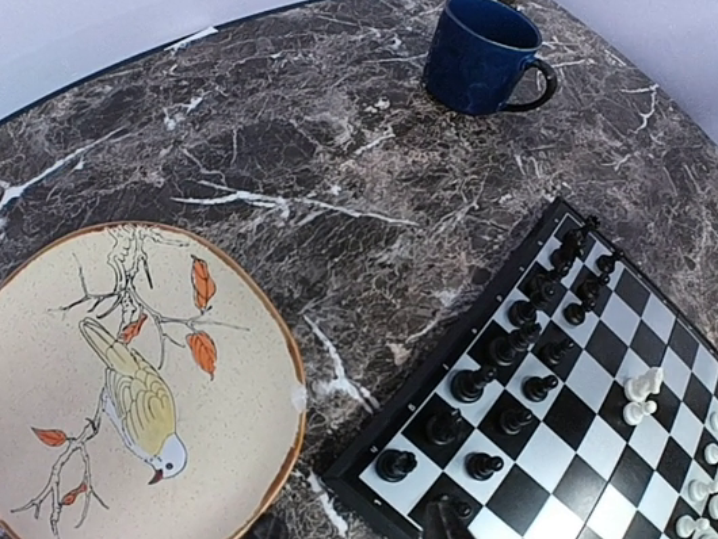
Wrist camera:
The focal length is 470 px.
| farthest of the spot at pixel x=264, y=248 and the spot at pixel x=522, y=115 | the spot at pixel x=522, y=115 |
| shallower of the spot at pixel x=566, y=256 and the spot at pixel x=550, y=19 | the spot at pixel x=566, y=256 |
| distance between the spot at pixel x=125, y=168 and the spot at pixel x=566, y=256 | 12.7 in |
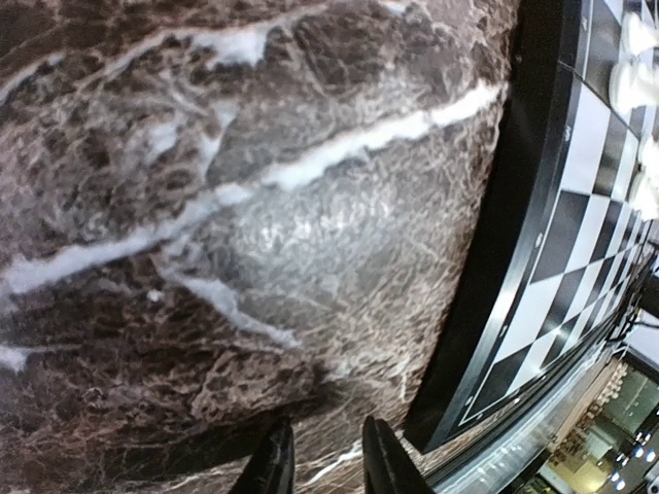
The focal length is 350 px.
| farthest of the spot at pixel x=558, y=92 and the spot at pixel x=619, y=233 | the spot at pixel x=619, y=233 |
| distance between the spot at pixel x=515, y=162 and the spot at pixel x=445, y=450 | 6.8 in |
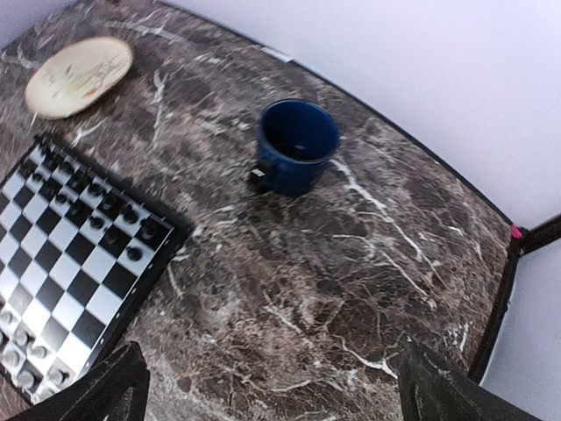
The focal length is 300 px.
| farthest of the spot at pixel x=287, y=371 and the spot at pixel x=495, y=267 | the spot at pixel x=495, y=267 |
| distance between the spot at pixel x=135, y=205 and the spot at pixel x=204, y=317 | 5.8 in |
